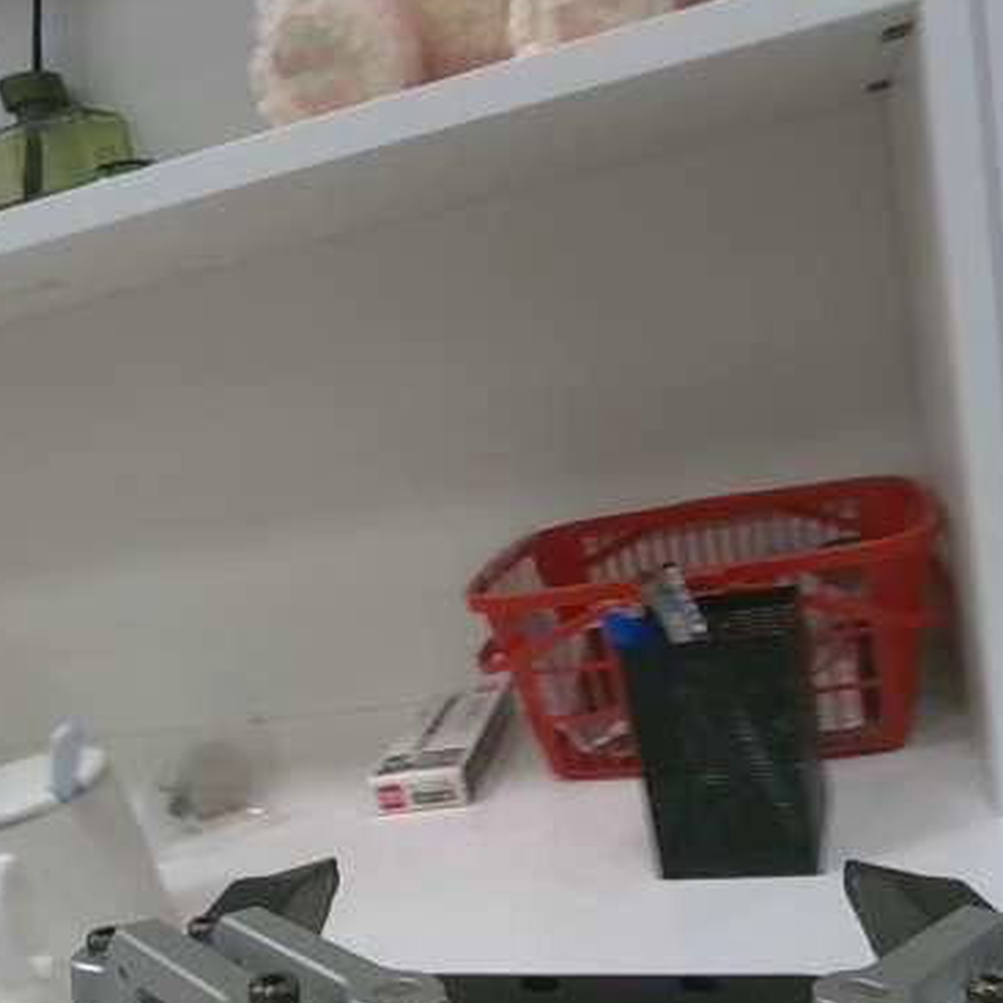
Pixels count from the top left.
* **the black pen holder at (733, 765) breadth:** 0.073 m
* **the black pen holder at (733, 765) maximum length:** 0.127 m
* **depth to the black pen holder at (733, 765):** 0.440 m
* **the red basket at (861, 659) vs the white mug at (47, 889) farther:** the red basket
